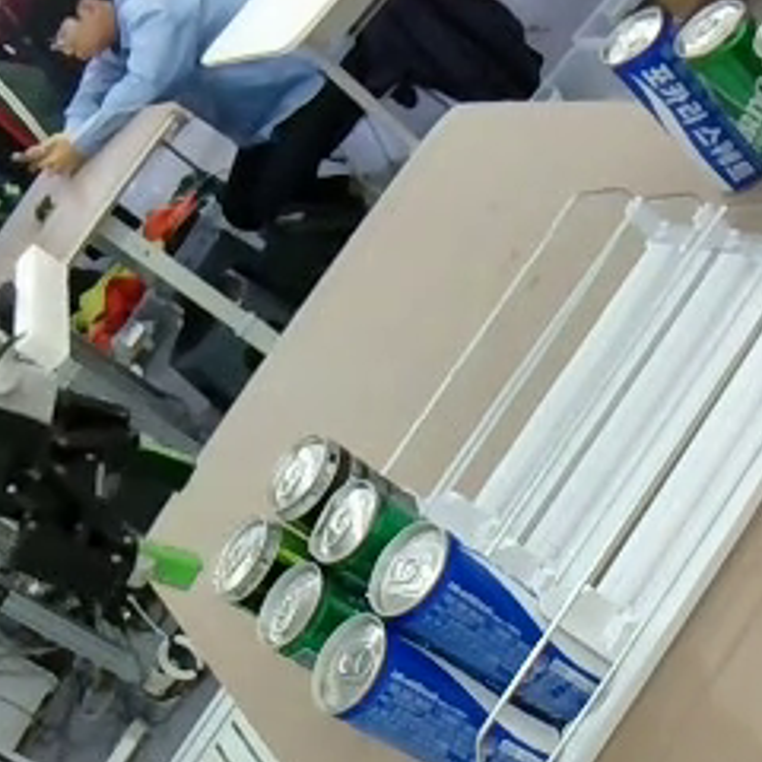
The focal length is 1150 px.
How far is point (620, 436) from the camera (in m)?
0.705
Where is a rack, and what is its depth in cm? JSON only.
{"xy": [630, 442], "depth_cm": 69.4}
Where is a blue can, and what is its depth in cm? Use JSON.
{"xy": [376, 681], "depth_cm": 52.9}
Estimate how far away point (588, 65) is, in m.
2.934
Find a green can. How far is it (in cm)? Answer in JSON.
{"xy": [715, 42], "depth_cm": 62.9}
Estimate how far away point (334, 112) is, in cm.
289.1
